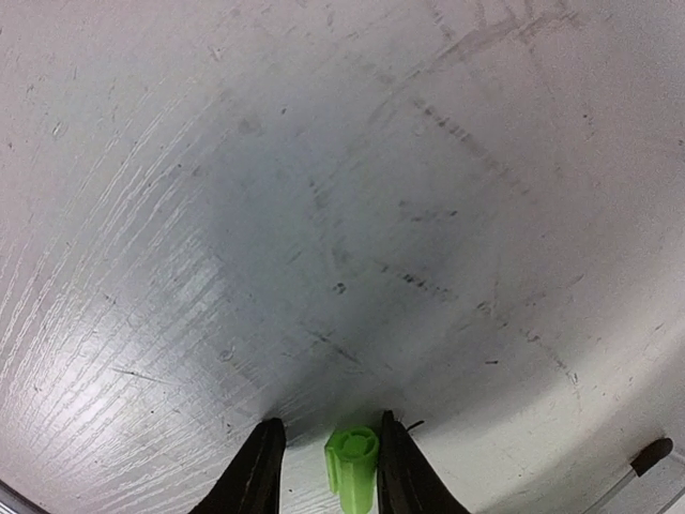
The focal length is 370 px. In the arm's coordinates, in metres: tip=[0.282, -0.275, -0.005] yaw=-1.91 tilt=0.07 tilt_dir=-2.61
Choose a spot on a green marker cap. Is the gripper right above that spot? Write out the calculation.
Green marker cap: pixel (350, 450)
Where the gripper would land: (334, 434)
Error right in the picture ≈ 0.004 m
Error up in the picture ≈ -0.001 m
Picture right, in the arm's axes = (cos(yaw), sin(yaw)) = (cos(-1.91), sin(-1.91)) = (-0.333, -0.943)
Picture up, in the arm's axes = (-sin(yaw), cos(yaw)) = (0.943, -0.333)
Move = error right × picture right + error up × picture up = 0.004 × (-0.333, -0.943) + (-0.001) × (0.943, -0.333) = (-0.002, -0.003) m
Goal = tip + move = (0.282, -0.275) + (-0.002, -0.003) = (0.280, -0.278) m
Length of the move = √((-0.002)² + (-0.003)²) = 0.004 m
Lined up (within 0.02 m)? 0.004 < 0.02, so yes
